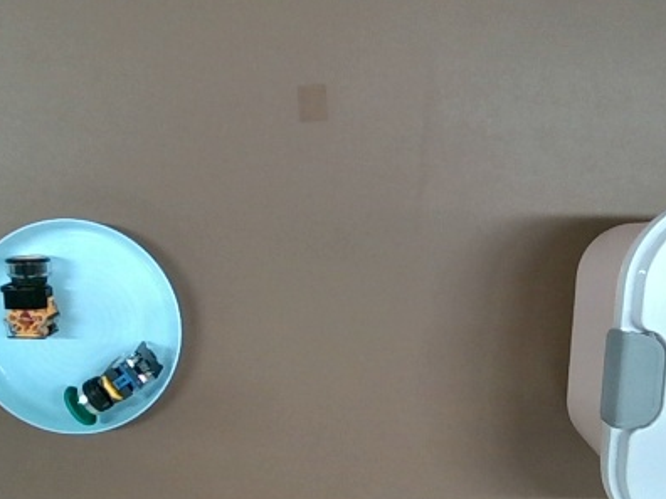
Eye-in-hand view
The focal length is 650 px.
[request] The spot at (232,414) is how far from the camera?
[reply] ~56.5 cm
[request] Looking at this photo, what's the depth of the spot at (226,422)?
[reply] ~56.5 cm
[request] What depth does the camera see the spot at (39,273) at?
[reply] ~52.0 cm
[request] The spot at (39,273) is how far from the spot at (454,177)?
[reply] ~35.2 cm
